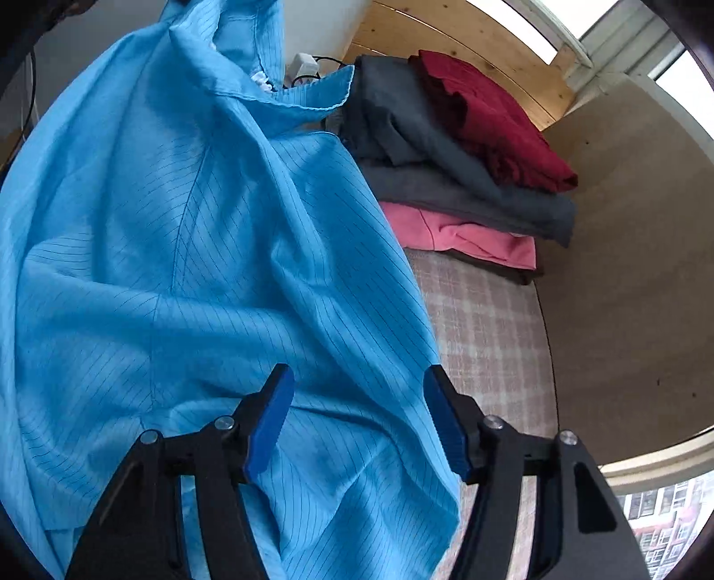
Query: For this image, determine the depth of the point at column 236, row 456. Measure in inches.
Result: 2.4 in
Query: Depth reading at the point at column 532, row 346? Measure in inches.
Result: 10.2 in
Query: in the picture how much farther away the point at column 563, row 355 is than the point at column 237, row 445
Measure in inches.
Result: 8.7 in
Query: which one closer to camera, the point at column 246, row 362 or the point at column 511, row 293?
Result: The point at column 246, row 362
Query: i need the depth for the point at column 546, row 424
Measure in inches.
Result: 8.9 in
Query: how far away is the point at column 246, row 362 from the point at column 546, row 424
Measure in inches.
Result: 11.9 in
